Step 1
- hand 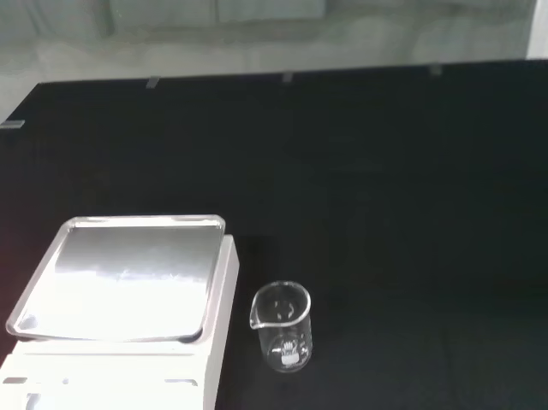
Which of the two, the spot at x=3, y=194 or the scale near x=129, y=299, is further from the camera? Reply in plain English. Between the spot at x=3, y=194 and the scale near x=129, y=299, the greater distance from the camera belongs to the spot at x=3, y=194.
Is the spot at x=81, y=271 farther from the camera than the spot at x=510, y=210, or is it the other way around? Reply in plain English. Checking the spot at x=81, y=271 against the spot at x=510, y=210, the farther from the camera turns out to be the spot at x=510, y=210.
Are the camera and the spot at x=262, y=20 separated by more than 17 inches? Yep.
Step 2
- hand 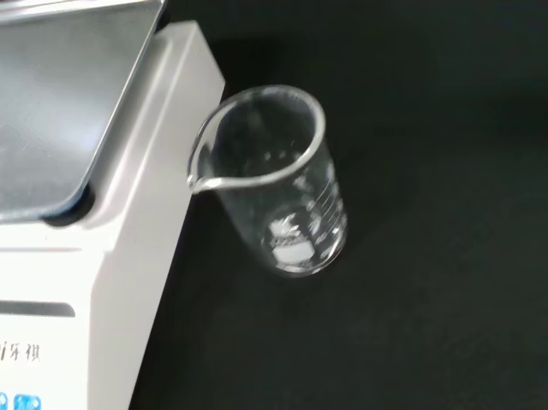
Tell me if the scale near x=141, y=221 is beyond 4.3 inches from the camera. Yep.
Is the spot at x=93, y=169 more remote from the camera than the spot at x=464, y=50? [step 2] Nope.
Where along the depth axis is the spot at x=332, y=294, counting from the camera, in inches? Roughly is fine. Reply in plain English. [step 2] Measured from the camera, the spot at x=332, y=294 is 9 inches away.
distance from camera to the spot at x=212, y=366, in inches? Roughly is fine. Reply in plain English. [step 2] Measured from the camera, the spot at x=212, y=366 is 9 inches away.
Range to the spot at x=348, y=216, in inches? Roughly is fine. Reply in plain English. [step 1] Looking through the camera, the spot at x=348, y=216 is about 26 inches away.
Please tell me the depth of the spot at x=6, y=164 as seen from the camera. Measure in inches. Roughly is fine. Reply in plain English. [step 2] Relative to the camera, the spot at x=6, y=164 sits at a depth of 9 inches.
